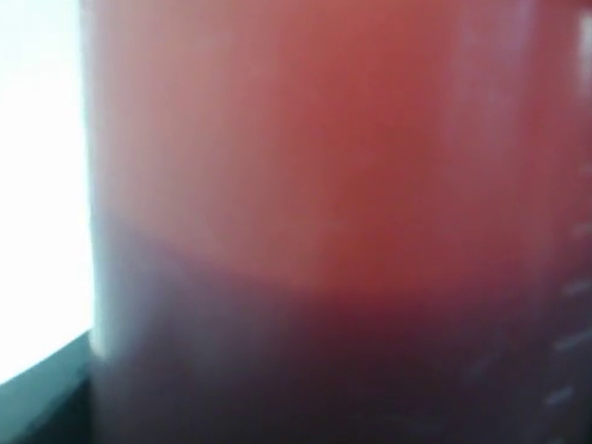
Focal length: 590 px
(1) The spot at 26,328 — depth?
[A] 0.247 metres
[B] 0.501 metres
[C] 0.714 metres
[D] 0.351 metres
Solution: [B]
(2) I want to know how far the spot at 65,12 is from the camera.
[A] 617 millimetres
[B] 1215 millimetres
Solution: [A]
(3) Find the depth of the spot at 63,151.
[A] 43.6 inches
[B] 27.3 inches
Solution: [B]
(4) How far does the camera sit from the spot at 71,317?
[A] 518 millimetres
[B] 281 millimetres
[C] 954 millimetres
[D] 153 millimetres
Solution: [A]
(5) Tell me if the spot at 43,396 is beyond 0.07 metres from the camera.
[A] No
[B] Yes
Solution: [B]
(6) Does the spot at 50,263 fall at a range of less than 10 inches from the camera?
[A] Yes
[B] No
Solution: [B]
